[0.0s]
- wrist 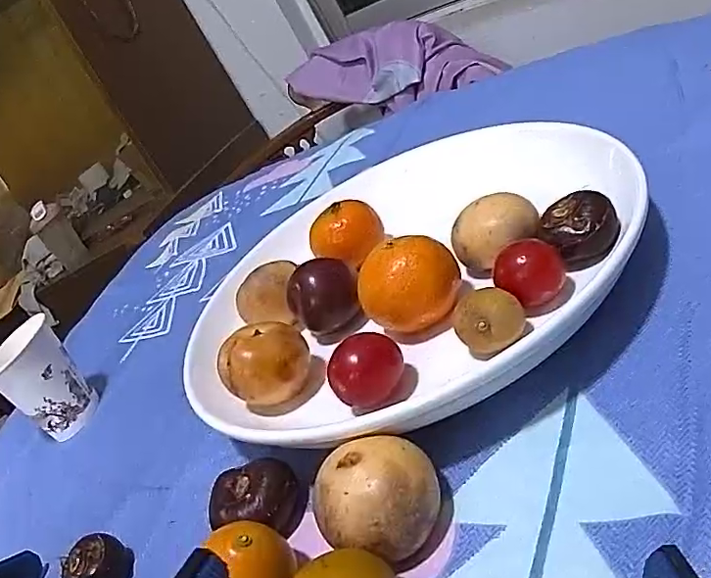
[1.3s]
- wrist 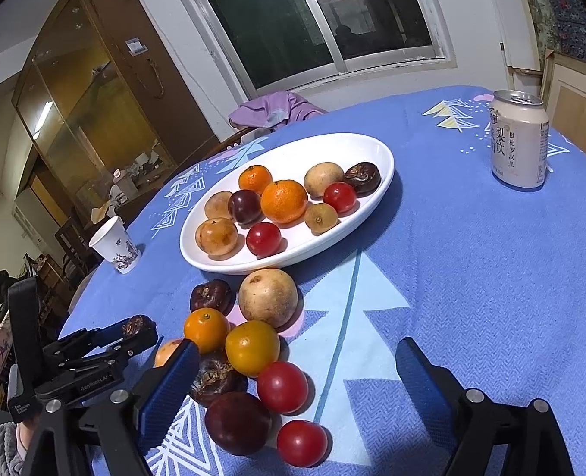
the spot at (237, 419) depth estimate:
12 cm
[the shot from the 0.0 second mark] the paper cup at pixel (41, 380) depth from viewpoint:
41 cm
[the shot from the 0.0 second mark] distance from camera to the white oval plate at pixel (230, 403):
29 cm
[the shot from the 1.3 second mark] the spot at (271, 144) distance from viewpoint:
52 cm
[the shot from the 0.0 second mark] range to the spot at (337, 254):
35 cm
